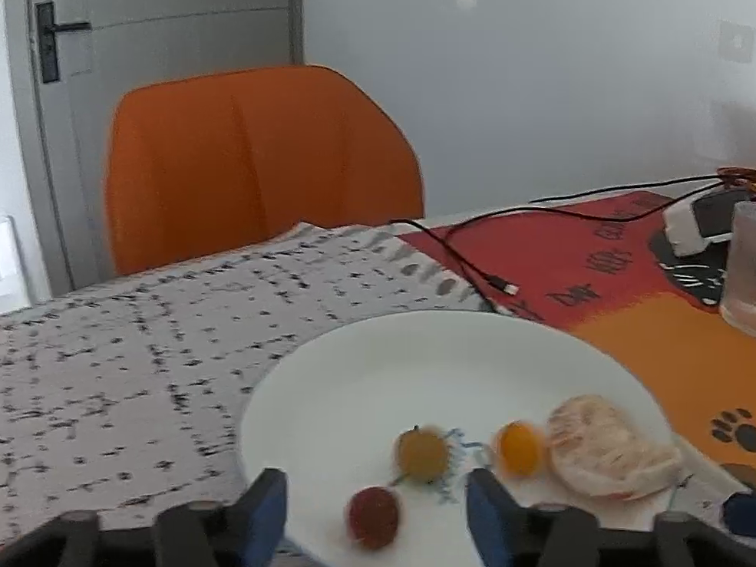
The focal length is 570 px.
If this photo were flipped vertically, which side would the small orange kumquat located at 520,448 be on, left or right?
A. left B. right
B.
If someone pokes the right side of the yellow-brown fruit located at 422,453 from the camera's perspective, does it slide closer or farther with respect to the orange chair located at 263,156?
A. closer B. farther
A.
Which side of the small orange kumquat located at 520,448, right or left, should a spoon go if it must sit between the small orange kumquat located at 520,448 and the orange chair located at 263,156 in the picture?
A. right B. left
B.
